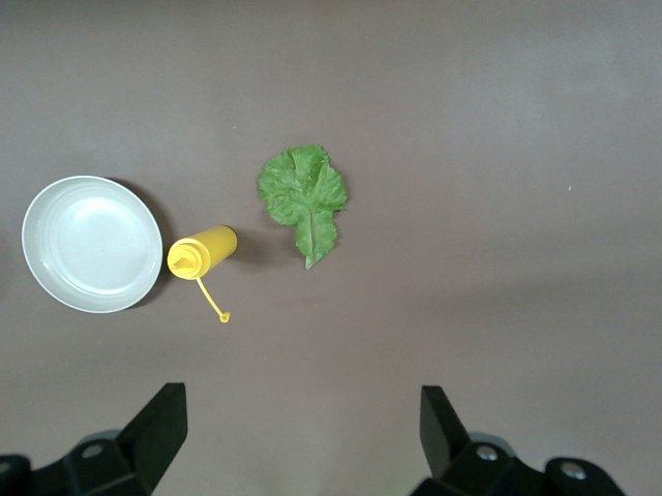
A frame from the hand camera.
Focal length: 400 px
The green lettuce leaf is approximately 0.110 meters in width.
Straight-line distance, the green lettuce leaf located at (302, 190) to the yellow squeeze bottle located at (197, 253): 0.181 meters.
Seen from the camera, the green lettuce leaf lies at a depth of 0.564 meters.
